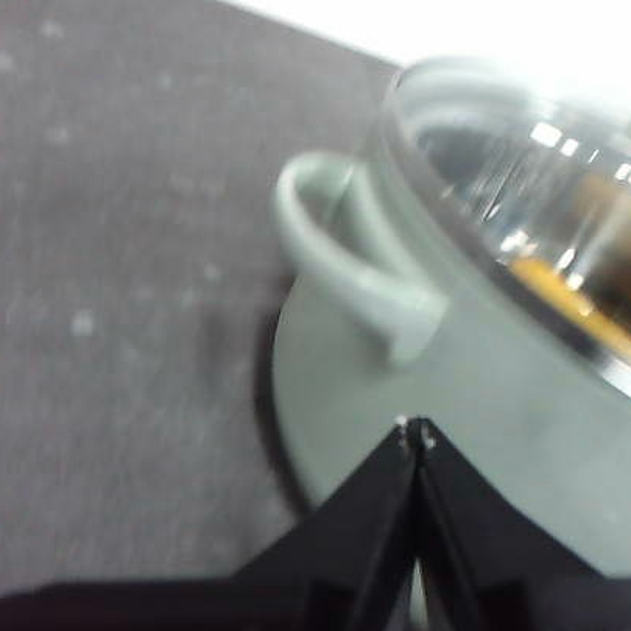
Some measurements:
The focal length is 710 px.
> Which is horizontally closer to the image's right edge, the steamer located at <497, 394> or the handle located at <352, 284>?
The steamer.
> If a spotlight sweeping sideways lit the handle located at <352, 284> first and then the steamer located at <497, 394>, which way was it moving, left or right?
Right.
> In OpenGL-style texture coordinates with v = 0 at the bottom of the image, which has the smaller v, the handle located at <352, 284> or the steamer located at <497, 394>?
The steamer.
